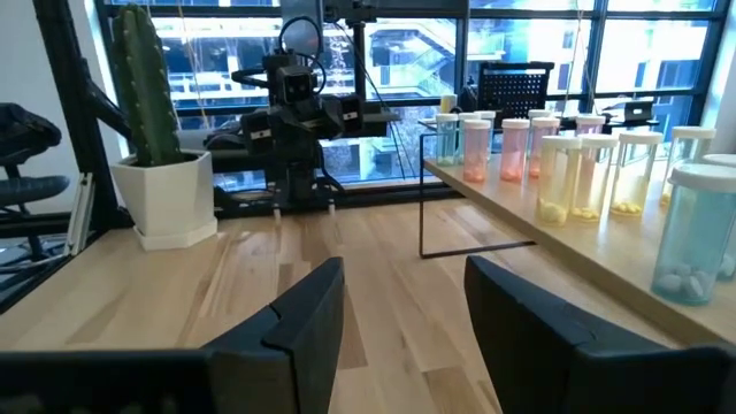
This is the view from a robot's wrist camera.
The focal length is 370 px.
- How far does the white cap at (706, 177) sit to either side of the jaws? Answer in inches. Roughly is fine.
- About 6 in right.
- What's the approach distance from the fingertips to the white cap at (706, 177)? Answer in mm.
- About 78 mm along the axis.
